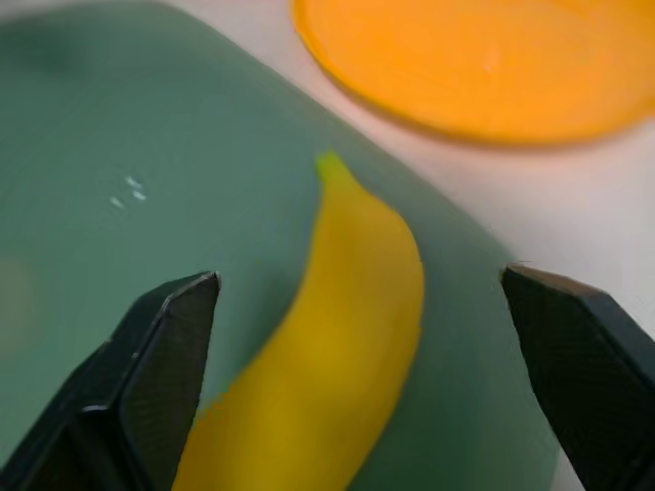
Operator: Estimate the real-world distance between pixel x=99, y=381 and pixel x=561, y=421.
(1) 0.04 m
(2) 0.11 m
(3) 0.08 m
(4) 0.06 m
Robot: 3
Operator: Of pixel x=187, y=412 and pixel x=456, y=112, is the latter farther from the camera?
(1) Yes
(2) No
Robot: 1
Operator: please estimate depth for pixel x=377, y=67
(1) 0.20 m
(2) 0.13 m
(3) 0.08 m
Robot: 1
Operator: How much distance lies between pixel x=456, y=112 and pixel x=559, y=324, point to point?
(1) 0.09 m
(2) 0.13 m
Robot: 2
Operator: So how far is pixel x=634, y=433 from pixel x=377, y=67?
(1) 0.06 m
(2) 0.18 m
(3) 0.32 m
(4) 0.10 m
Robot: 2
Operator: Pixel x=559, y=324 is how far from the camera?
(1) 0.05 m
(2) 0.07 m
Robot: 2
